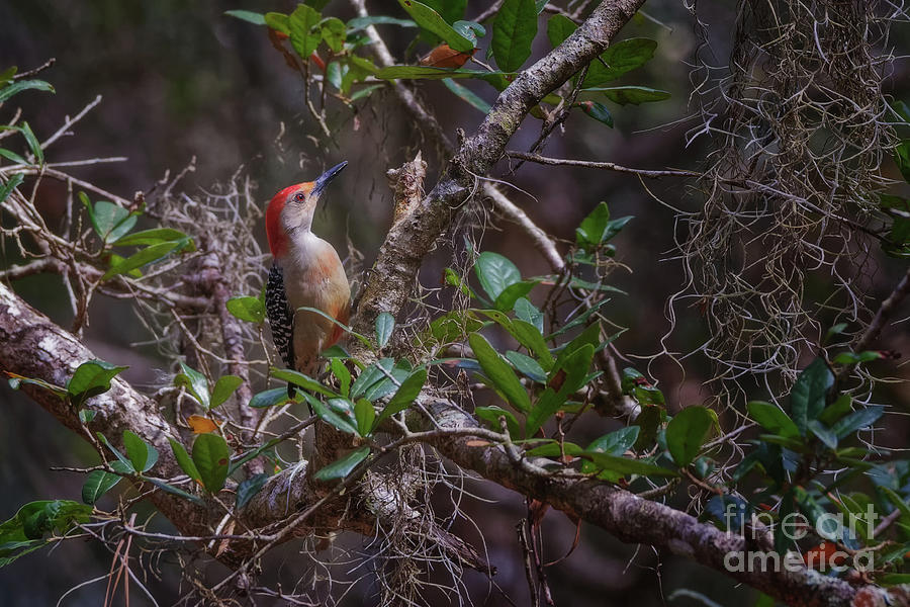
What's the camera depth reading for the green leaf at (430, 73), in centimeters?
78.0
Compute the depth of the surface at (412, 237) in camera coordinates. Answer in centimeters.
78.2
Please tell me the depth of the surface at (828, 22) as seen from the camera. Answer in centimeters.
77.8
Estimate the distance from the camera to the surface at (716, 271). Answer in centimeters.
79.9
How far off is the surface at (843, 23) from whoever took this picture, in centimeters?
77.9
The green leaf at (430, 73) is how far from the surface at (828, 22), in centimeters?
30.6
